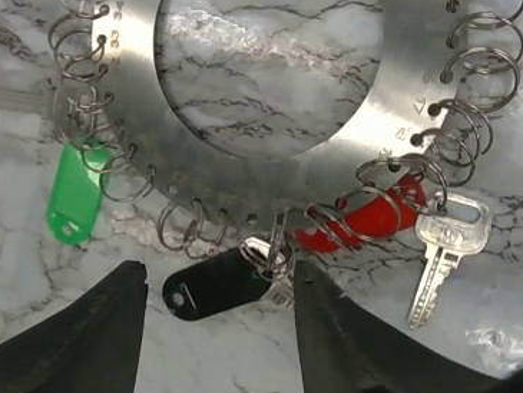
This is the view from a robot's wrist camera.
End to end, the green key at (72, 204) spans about five centimetres.
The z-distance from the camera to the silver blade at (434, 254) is twenty centimetres.
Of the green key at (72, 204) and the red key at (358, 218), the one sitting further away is the green key.
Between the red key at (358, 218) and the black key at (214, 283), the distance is six centimetres.
